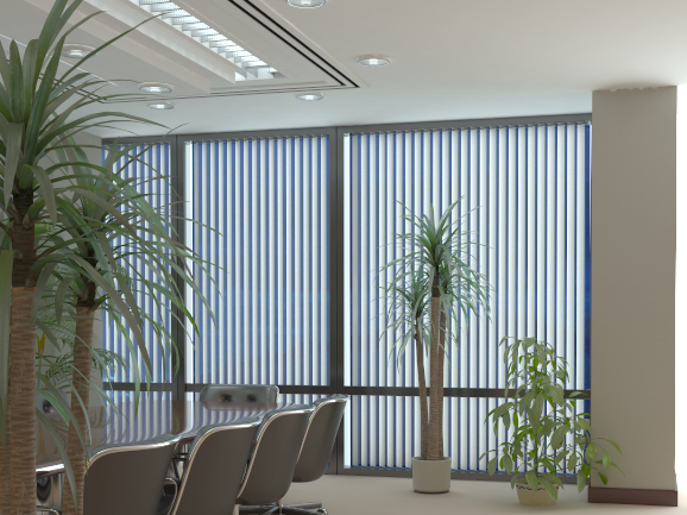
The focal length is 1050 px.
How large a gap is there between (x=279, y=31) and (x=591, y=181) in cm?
342

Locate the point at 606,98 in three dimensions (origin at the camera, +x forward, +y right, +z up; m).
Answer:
(7.75, 1.93, 1.16)

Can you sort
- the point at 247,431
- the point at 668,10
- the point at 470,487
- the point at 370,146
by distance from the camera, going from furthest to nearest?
the point at 370,146 > the point at 470,487 > the point at 668,10 > the point at 247,431

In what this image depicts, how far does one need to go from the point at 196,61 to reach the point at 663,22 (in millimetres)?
2796

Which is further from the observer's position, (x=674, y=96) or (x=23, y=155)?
(x=674, y=96)

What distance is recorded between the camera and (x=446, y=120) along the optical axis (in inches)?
353

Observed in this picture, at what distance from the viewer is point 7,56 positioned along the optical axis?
6.86 m

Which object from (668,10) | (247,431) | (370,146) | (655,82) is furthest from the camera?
(370,146)

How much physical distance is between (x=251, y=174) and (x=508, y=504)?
3888 mm

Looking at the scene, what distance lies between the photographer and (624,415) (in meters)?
7.57

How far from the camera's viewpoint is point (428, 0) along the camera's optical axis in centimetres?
568

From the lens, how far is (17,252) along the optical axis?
6.87 ft

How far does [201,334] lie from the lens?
9683mm

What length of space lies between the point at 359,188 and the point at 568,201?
6.01 feet

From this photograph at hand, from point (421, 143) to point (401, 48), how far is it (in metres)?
2.58

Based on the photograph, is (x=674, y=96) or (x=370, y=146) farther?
(x=370, y=146)

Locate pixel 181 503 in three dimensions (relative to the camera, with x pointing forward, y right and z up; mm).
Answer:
(4859, -760, -1152)

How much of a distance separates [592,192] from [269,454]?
11.2 feet

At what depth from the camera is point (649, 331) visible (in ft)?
24.8

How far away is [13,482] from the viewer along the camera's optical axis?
2.11m

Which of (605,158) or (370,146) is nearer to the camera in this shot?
(605,158)

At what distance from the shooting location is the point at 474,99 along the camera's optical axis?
26.6 ft

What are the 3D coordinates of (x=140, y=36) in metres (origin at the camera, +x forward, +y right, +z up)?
(6.04, -1.13, 1.23)
